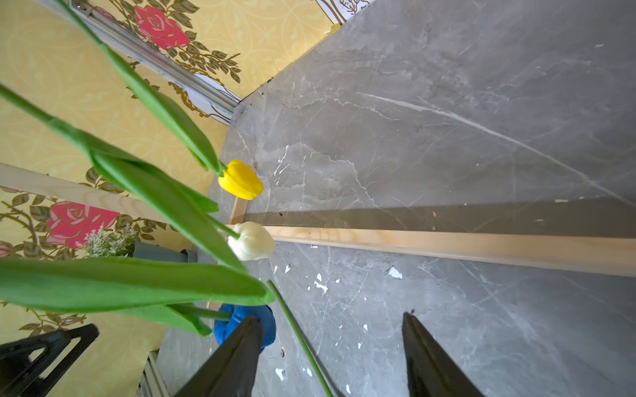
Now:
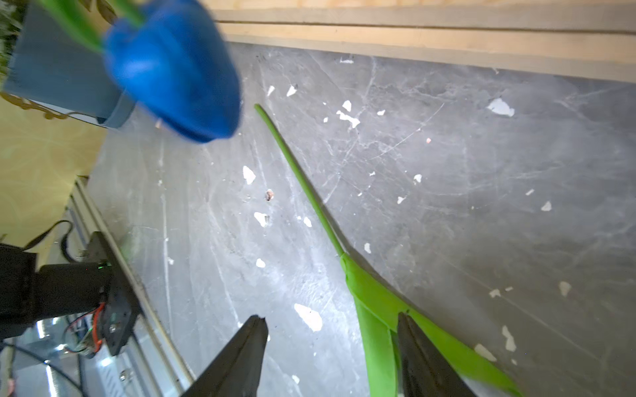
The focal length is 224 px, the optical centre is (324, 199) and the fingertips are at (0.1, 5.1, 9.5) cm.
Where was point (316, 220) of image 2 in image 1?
[313, 370]
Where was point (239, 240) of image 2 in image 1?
[267, 395]
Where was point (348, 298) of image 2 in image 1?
out of view
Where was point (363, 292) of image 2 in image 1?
out of view
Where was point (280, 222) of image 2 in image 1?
[292, 375]
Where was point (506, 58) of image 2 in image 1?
[391, 247]
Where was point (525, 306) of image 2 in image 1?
out of view
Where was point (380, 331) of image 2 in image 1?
out of view
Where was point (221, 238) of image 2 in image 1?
[255, 396]
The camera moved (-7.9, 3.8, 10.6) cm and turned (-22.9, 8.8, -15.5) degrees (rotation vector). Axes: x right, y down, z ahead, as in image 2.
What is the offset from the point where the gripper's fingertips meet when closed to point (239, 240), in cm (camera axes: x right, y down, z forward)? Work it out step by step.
Match in image 1: (267, 395)
Lens distortion: small
Corrected for the turn = (267, 395) rotated by (22.9, -8.8, 15.5) degrees = (212, 259)
Disparity in x = 212 - 239 = -27 px
Pixels from centre = 212 - 324 = -112 px
Depth = (focal length * move right - pixels from centre * move ahead) / disparity = (224 * (-7.9) - (-112) * 10.6) / (-27) = (-1769.6 - (-1187.2)) / (-27) = -582.4 / (-27) = 21.6 cm
Right of the camera ≈ -8.2 cm
Down from the camera ≈ 3.6 cm
From the fingertips = (right, down, depth) - fingertips = (-8.2, 3.6, 21.6) - (0.1, 5.1, 9.5) = (-8.3, -1.5, 12.1) cm
Between the fingers? no
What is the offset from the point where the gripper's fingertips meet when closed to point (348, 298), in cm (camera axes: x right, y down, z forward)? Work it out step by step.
Match in image 1: out of view, so can't triangulate
Depth ≈ 15.8 cm
Right of the camera ≈ 1.7 cm
Down from the camera ≈ 6.5 cm
From the fingertips = (right, down, depth) - fingertips = (1.7, 6.5, 15.8) - (0.1, 5.1, 9.5) = (1.6, 1.4, 6.3) cm
Between the fingers? no
